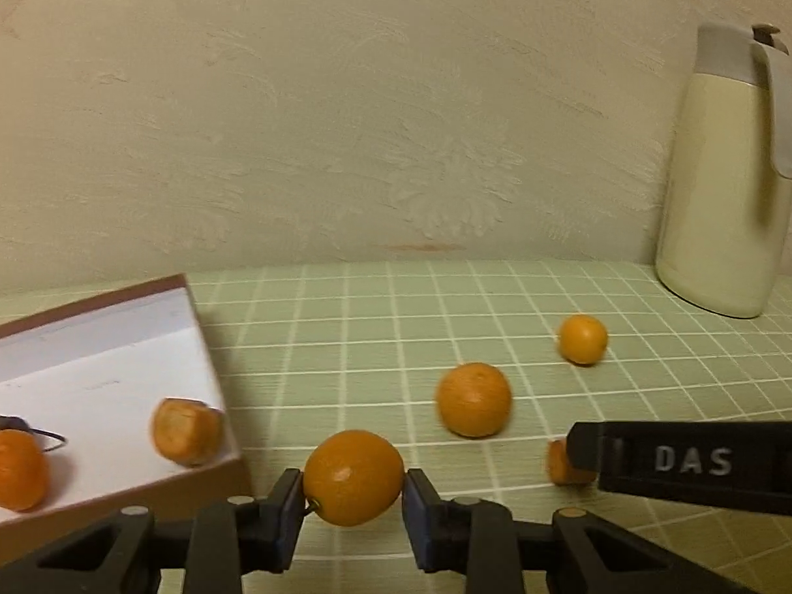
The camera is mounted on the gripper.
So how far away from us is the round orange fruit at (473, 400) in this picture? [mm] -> approximately 234 millimeters
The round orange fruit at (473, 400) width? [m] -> approximately 0.04 meters
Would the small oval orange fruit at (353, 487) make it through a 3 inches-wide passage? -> yes
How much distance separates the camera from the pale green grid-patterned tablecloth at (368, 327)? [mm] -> approximately 350 millimeters
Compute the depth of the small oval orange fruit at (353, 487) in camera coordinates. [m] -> approximately 0.14 meters
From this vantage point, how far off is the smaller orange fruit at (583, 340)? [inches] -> approximately 11 inches
